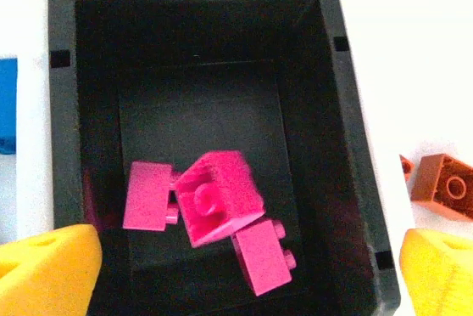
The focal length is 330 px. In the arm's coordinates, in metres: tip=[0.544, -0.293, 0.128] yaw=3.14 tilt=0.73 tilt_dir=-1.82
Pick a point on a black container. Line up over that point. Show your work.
Black container: pixel (354, 137)
Going straight down, the gripper lands at: (219, 229)
Gap right in the picture ≈ 0.049 m
Gap up in the picture ≈ 0.038 m
Picture right, in the arm's axes = (cos(yaw), sin(yaw)) = (cos(3.14), sin(3.14)) = (-1.000, 0.002)
Picture up, in the arm's axes = (-sin(yaw), cos(yaw)) = (-0.002, -1.000)
Move = gap right × picture right + gap up × picture up = 0.049 × (-1.000, 0.002) + 0.038 × (-0.002, -1.000) = (-0.049, -0.038) m
Goal = tip + move = (0.544, -0.293) + (-0.049, -0.038) = (0.495, -0.331) m
Length of the move = √((-0.049)² + (-0.038)²) = 0.062 m
Lined up to begin with (within 0.02 m)? 0.062 ≥ 0.02, so no
